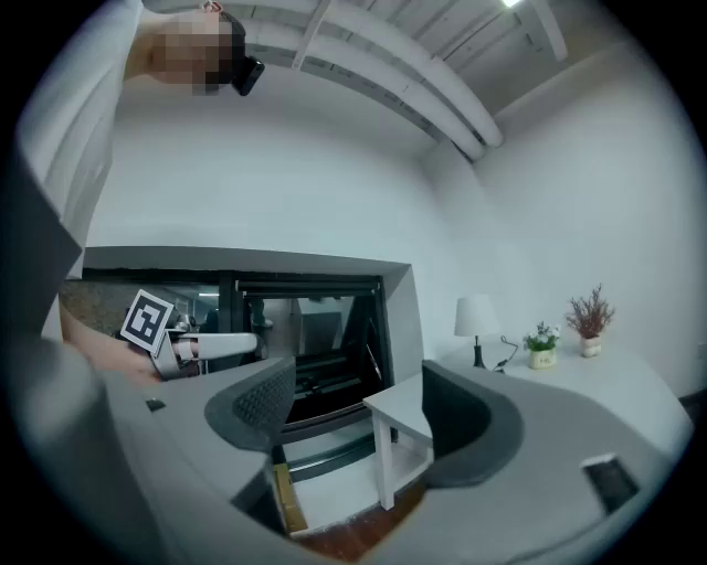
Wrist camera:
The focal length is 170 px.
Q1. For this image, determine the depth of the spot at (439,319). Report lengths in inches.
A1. 37.2 in

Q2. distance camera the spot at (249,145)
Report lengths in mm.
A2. 649 mm

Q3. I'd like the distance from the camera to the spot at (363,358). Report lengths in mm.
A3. 1200 mm

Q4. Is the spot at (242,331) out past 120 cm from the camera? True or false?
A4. false

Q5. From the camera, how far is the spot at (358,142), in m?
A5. 1.049 m

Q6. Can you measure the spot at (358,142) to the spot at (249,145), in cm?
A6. 77.8 cm

